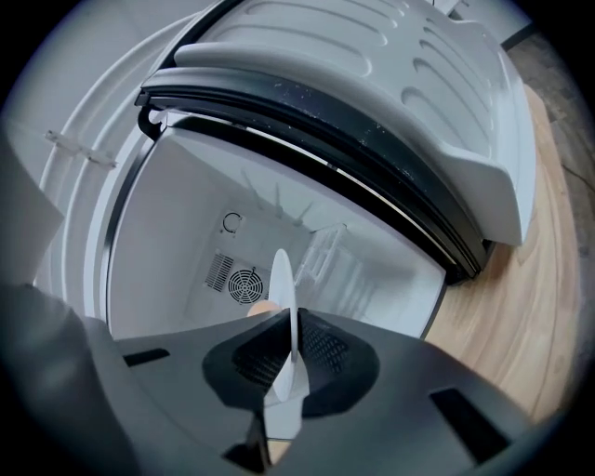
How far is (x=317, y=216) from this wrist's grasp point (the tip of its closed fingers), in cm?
11.5

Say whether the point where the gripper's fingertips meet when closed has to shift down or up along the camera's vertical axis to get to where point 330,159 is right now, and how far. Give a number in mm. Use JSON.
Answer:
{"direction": "up", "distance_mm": 109}

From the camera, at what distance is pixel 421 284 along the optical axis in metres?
0.173

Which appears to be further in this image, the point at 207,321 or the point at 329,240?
the point at 207,321

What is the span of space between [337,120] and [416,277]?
9.68 inches

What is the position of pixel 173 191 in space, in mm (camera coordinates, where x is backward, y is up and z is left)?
(-149, 66, 168)

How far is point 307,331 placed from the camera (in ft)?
0.277

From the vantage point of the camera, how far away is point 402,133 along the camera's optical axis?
64mm

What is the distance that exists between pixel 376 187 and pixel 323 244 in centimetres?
11.6

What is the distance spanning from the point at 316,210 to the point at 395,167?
0.098 meters

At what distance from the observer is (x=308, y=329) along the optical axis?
0.083m

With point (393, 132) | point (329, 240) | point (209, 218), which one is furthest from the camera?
point (209, 218)

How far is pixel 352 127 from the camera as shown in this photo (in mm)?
67

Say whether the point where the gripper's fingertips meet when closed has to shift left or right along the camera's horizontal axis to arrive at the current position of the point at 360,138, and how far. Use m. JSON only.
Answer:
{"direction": "right", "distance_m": 0.044}

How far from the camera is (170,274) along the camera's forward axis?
208mm

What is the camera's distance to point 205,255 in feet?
0.975

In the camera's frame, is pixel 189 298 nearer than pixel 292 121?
No

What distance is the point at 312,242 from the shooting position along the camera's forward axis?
0.873 feet

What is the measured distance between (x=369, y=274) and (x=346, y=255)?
73 mm

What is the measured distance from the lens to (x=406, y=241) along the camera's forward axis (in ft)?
0.442

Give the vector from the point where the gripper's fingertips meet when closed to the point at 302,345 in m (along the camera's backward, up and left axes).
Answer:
(0.018, -0.024, -0.011)

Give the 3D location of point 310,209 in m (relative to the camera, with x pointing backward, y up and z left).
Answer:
(-0.169, 0.037, -0.015)

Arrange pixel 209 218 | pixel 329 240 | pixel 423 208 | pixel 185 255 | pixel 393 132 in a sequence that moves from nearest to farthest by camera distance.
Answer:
pixel 393 132, pixel 423 208, pixel 329 240, pixel 185 255, pixel 209 218

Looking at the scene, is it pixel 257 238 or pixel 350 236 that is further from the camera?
pixel 257 238

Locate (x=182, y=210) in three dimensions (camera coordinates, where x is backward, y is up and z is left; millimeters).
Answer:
(-184, 46, 181)

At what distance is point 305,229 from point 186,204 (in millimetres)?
221

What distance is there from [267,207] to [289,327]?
0.202 metres
